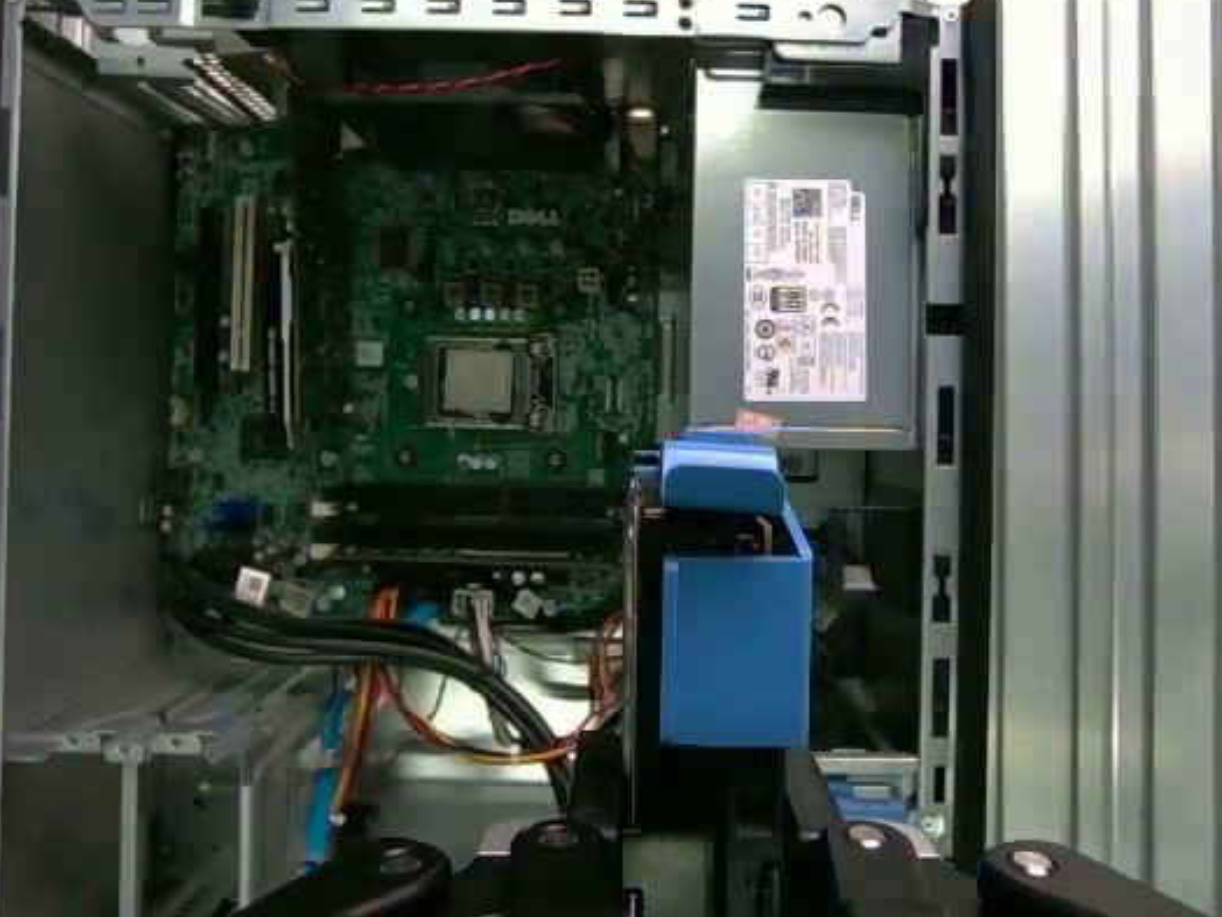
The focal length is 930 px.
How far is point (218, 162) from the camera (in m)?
0.460
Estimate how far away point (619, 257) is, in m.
0.460
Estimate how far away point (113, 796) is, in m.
0.419
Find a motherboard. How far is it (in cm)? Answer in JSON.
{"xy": [416, 369], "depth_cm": 45.9}
